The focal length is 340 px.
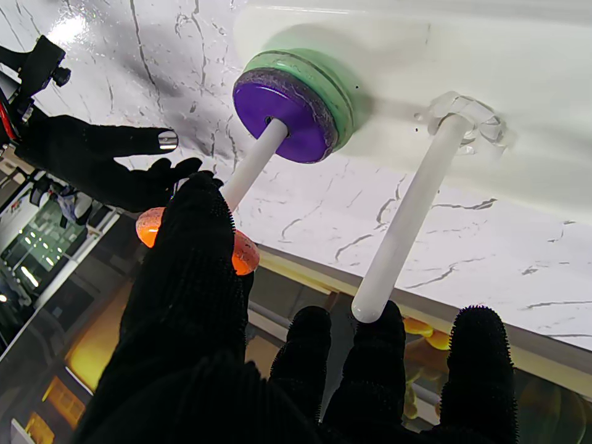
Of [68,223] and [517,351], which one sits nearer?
[517,351]

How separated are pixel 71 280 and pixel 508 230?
1.387m

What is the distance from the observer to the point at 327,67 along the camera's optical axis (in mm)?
147

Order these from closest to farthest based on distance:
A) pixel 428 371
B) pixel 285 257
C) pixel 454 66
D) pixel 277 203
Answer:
pixel 454 66, pixel 277 203, pixel 428 371, pixel 285 257

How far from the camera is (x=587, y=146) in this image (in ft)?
0.392

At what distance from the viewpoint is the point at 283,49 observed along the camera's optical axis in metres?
0.152

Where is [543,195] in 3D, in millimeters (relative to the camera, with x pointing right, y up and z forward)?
(105, 11, 147)

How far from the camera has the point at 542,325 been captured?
312 mm

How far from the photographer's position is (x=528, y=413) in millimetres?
488

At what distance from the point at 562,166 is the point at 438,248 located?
0.175 metres

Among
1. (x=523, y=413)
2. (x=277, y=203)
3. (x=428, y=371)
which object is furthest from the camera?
(x=428, y=371)

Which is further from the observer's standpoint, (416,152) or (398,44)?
(416,152)

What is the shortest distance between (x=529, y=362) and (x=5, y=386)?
54.16 inches

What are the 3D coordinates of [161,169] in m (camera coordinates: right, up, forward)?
(-0.132, 0.052, 0.326)

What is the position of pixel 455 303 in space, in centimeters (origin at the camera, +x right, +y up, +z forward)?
(17.3, -8.9, 37.2)

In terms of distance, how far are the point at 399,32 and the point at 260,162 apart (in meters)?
0.076

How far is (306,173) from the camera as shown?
0.313 meters

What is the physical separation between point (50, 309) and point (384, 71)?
1403mm

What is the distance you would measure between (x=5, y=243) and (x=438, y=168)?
18.817ft

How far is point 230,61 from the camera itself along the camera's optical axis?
0.234 meters

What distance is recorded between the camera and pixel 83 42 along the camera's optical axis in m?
0.318

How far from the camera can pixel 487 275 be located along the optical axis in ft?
0.960

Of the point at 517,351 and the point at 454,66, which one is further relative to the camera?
the point at 517,351
